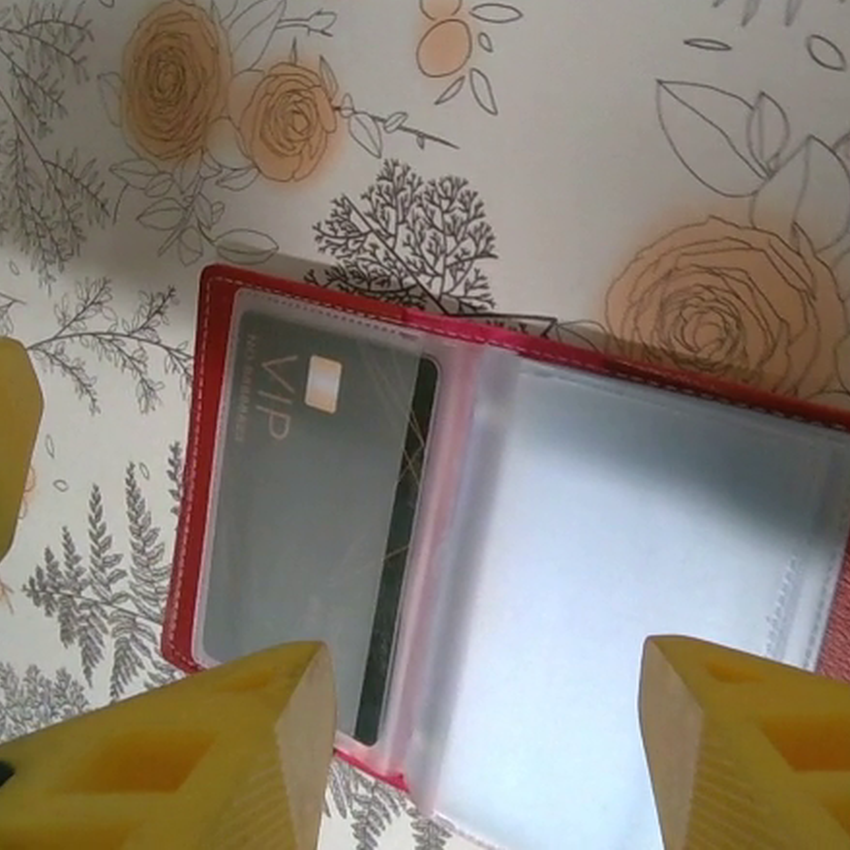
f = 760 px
### Tell me how much farther the gripper must advance to line up with the card holder at pixel <486, 506>. [centimetres] Return JSON.
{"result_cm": 5.9}

### Gripper aimed at the card holder at pixel <486, 506>, within 3 cm? Return JSON.
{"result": true}

